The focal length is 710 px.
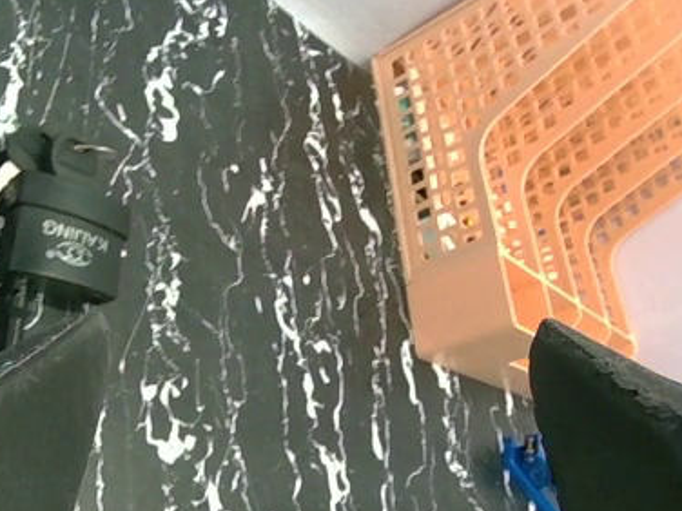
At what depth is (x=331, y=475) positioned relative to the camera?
0.440m

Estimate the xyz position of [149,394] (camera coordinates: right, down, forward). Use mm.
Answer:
(-95, 69, 350)

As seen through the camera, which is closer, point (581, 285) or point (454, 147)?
point (454, 147)

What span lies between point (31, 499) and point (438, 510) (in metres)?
0.454

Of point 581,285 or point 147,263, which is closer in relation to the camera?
point 147,263

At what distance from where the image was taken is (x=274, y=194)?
1.631ft

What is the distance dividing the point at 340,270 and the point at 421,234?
11.2 cm

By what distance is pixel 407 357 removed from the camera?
1.852ft

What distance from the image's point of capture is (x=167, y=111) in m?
0.438

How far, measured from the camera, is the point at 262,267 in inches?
18.04

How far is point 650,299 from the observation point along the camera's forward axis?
31.50 inches

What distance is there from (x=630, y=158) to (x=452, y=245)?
0.299m

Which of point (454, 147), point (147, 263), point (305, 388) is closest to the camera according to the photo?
point (147, 263)

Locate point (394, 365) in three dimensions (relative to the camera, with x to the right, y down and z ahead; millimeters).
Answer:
(41, 84, 546)

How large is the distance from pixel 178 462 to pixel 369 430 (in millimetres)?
171

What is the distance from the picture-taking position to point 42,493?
0.116 meters

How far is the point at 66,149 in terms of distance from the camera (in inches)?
13.08

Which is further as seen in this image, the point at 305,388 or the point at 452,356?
the point at 452,356

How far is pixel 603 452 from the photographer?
11.0cm

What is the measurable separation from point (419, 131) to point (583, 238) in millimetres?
245

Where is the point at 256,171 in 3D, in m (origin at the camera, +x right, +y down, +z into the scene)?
(-0.058, -0.058, 0.491)

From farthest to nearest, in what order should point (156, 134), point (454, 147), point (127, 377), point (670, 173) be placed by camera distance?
1. point (670, 173)
2. point (454, 147)
3. point (156, 134)
4. point (127, 377)

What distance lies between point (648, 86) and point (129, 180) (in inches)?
21.14
